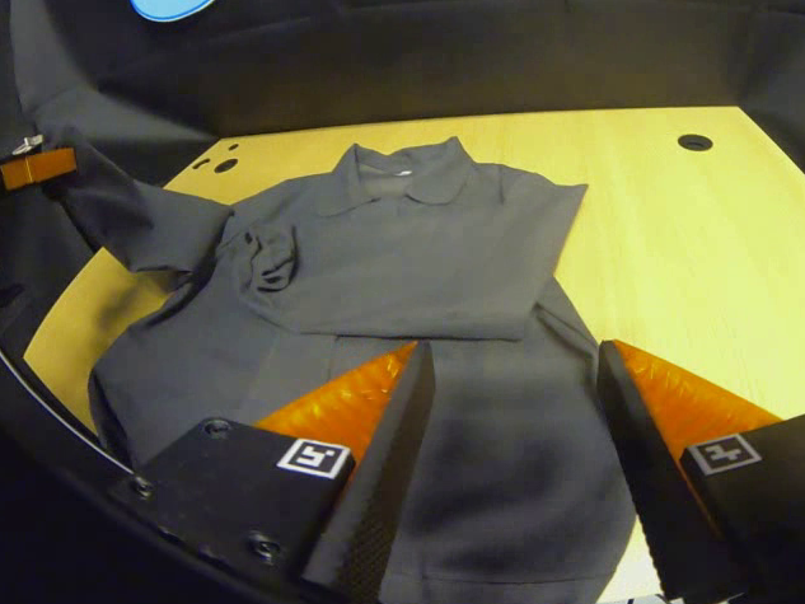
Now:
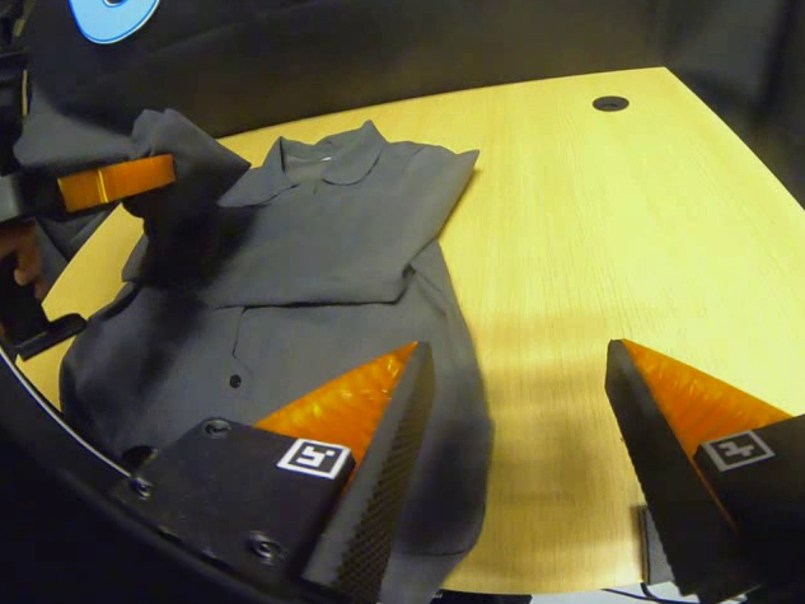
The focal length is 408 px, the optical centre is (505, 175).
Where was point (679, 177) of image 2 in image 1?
[769, 224]
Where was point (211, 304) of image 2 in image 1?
[291, 328]
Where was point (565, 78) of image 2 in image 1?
[644, 110]
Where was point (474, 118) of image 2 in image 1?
[562, 145]
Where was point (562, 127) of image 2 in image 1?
[651, 163]
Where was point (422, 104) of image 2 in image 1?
[501, 123]
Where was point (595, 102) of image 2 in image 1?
[680, 139]
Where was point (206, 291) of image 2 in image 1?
[282, 312]
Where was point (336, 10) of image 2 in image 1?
[428, 17]
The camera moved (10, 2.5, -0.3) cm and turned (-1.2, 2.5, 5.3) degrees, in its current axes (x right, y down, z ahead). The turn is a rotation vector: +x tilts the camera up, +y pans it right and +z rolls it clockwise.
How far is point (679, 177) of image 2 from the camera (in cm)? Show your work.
Same point in image 1: (769, 224)
Lens distortion: too large to triangulate
Estimated depth ≈ 40.6 cm
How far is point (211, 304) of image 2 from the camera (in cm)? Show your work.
Same point in image 1: (291, 328)
Lens distortion: too large to triangulate
Estimated depth ≈ 32.9 cm
